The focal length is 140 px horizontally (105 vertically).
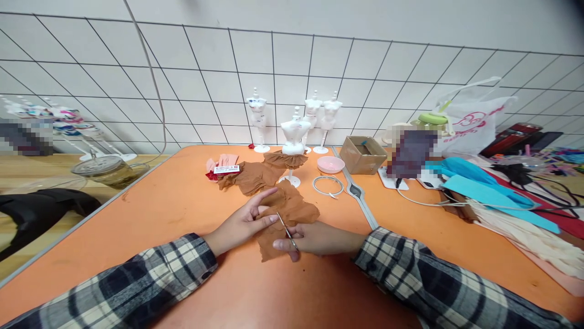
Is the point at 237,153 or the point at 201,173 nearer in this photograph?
the point at 201,173

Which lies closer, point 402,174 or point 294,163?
point 294,163

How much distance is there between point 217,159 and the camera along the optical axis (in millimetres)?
492

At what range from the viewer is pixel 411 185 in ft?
1.42

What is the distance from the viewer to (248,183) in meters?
0.39

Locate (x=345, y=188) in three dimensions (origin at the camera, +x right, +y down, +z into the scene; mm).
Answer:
(137, 82, 405)

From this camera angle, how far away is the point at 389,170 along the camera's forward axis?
1.270 ft

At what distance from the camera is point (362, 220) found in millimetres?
325

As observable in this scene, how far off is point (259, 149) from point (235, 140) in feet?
0.38

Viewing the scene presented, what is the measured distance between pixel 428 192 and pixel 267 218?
0.47 meters

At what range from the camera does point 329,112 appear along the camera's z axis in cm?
42.8

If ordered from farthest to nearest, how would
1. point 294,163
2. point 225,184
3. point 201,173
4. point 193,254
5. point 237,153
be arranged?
point 237,153 → point 201,173 → point 225,184 → point 294,163 → point 193,254

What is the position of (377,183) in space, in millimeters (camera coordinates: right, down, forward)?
(245, 70, 432)

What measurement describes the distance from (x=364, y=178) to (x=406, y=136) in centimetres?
19.2

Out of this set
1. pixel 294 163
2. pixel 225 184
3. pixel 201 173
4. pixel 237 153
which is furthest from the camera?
pixel 237 153

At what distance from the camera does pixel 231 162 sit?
47.9 centimetres

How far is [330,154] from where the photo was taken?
1.862ft

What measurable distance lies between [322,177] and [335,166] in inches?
3.02

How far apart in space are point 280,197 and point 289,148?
16.4cm

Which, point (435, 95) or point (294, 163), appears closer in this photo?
point (294, 163)

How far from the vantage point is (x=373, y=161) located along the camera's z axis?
0.41 meters

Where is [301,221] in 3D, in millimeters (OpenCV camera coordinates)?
(8, 120, 238)

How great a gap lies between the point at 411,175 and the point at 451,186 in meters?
0.12
